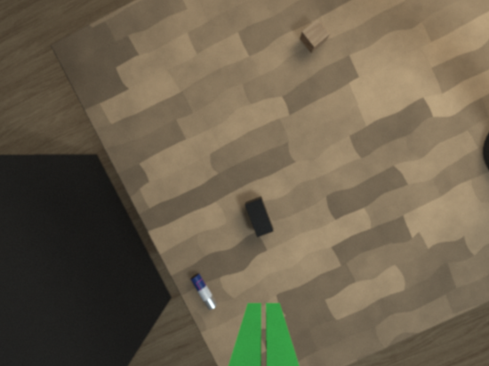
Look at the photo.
(1) sideways offset the cube seen at (314,35) vs gripper
In inches, please. Number only. Positive means right.
Solution: 2.5
(2) how far is the battery seen at (204,291) off the gripper centerline, left or right (inches)? Number only. Count right as positive.
Solution: -3.2
(3) Are the gripper and the block seen at (259,217) aligned to within 0.56 inches?
Solution: nope
(4) does the tool need to go right to center on the surface at (121,9)
Solution: nope
(5) What's the z-distance of the block seen at (259,217) from the camera (inches)? Number only.
Solution: 15.5
(6) Calculate the tool-frame translation, excluding approach, that aligns the gripper with the surface at (444,22). In inches, please. Number only. Use signs: + is right and down.
Solution: 9.3, -9.0
(7) Find the gripper-frame vertical offset from the pointing axis to the cube seen at (314,35). In inches, please. Number only. Use signs: + is down.
Solution: -8.0
